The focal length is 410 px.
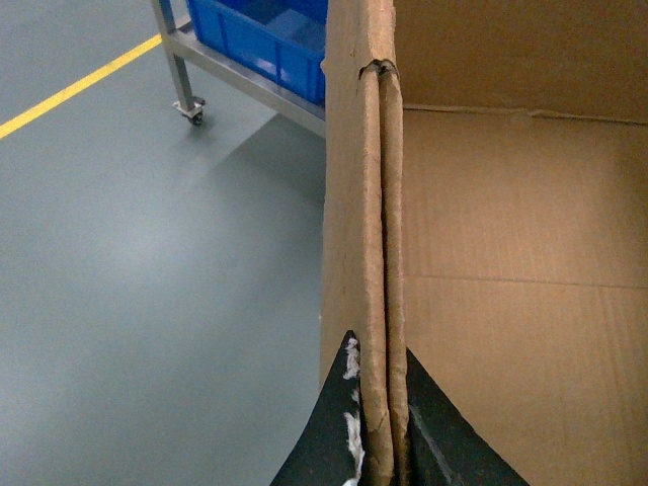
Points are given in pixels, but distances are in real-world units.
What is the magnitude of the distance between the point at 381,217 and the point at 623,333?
271mm

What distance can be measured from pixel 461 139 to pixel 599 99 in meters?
0.107

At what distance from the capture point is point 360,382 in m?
0.075

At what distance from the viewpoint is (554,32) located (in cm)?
25.2

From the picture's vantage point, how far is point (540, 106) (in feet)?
1.061

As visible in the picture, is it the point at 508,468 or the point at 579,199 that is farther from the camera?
the point at 579,199

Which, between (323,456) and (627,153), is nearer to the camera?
(323,456)

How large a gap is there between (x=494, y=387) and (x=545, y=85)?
220 mm

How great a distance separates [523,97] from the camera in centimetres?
31.5

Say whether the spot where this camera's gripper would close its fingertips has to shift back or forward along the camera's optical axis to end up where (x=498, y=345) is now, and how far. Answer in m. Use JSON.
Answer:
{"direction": "forward", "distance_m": 0.162}

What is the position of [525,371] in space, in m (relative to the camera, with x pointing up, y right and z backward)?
(-0.075, 0.121, -0.257)

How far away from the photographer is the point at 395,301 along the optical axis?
0.076 metres

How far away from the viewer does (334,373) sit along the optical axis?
0.250 ft

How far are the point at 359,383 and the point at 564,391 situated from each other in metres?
0.235

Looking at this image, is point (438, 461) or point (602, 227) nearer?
point (438, 461)

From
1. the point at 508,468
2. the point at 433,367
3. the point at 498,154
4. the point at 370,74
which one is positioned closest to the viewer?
the point at 508,468

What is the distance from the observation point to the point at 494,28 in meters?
0.252

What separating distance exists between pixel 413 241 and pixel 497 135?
0.119 meters

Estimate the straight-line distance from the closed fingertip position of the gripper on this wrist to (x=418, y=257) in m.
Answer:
0.190

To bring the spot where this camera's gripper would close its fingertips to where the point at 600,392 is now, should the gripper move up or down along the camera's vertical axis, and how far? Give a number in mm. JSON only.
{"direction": "down", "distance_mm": 65}

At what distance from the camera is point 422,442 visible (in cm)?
6.6

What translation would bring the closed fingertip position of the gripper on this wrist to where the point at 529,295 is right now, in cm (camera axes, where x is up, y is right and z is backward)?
(-0.6, 12.4, -17.7)

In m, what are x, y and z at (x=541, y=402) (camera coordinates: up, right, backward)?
(-0.092, 0.128, -0.250)

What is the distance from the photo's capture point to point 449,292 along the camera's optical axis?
0.900 feet

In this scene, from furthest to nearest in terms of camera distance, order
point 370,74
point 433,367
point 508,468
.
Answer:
point 433,367
point 370,74
point 508,468

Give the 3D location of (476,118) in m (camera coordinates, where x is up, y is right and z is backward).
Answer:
(0.108, 0.115, -0.328)

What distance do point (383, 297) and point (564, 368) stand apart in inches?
9.39
